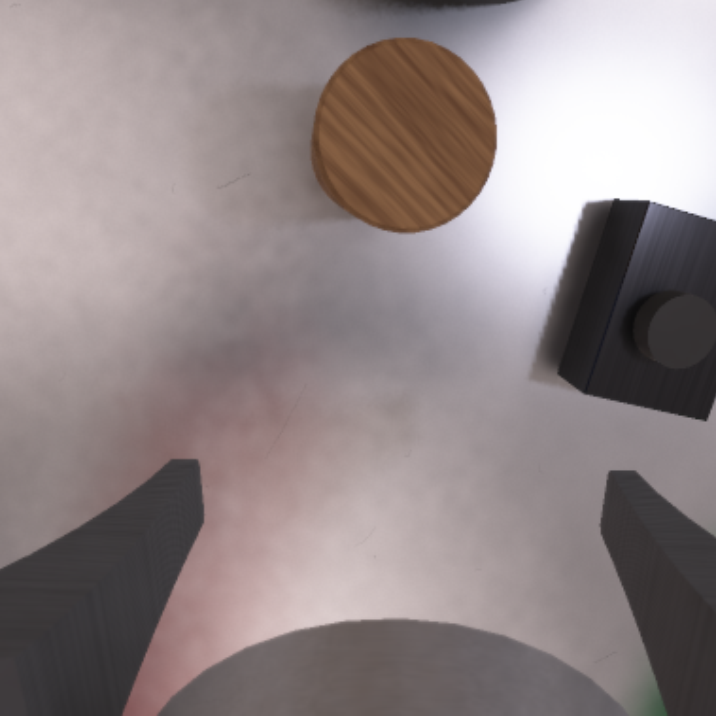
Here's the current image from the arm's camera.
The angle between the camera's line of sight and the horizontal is 74°.
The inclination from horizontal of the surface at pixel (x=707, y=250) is 0°.
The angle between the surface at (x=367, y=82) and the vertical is 90°.
